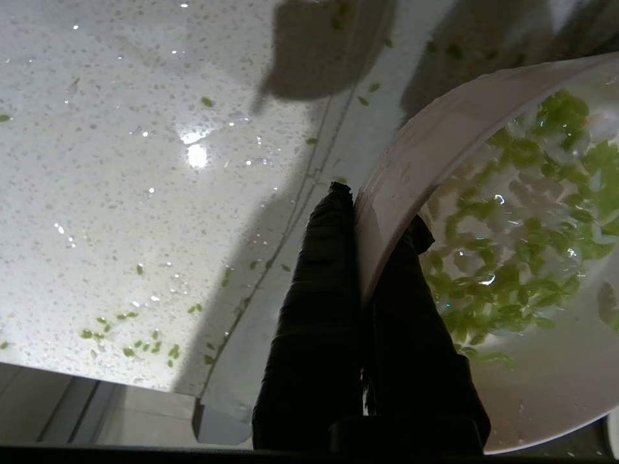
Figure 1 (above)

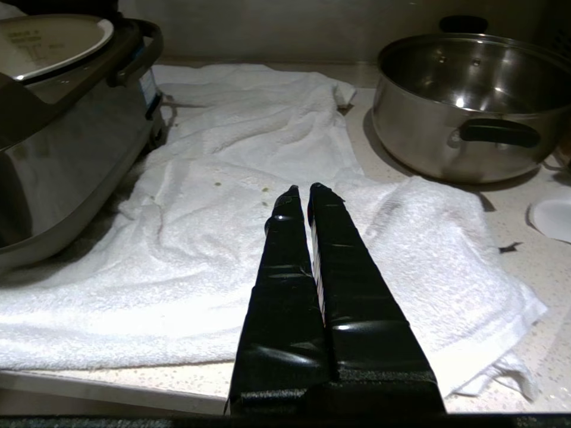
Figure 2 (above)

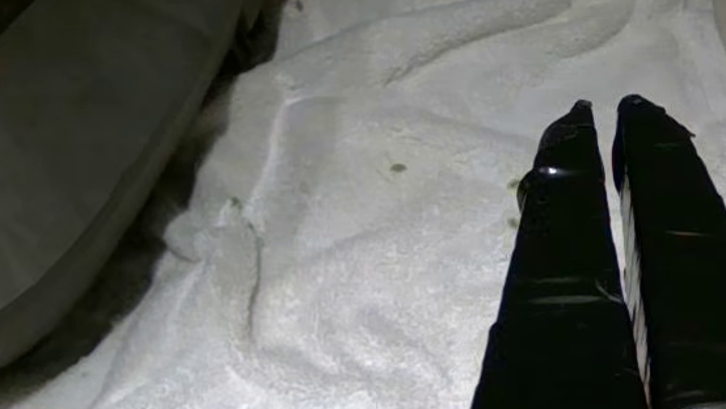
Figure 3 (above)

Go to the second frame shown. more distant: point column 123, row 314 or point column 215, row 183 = Point column 215, row 183
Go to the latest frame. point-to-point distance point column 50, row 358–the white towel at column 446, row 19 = 26.9 centimetres
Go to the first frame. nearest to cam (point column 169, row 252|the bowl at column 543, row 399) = The bowl at column 543, row 399
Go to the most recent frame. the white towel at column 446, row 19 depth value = 50.0 centimetres
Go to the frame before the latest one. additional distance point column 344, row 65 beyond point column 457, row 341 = 40.8 centimetres
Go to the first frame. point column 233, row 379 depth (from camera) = 38.6 centimetres
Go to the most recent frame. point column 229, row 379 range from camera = 36.9 centimetres
